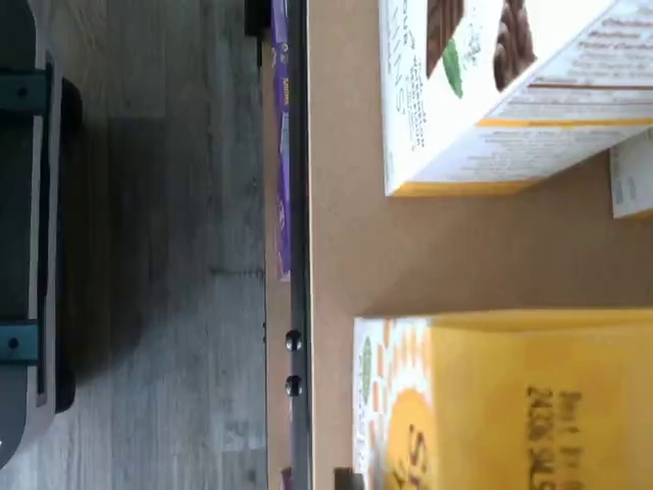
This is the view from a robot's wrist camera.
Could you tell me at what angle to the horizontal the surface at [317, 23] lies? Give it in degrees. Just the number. 0
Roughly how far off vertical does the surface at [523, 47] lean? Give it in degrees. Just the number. 0
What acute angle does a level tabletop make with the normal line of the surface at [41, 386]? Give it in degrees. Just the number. 1
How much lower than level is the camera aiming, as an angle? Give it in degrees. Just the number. 81
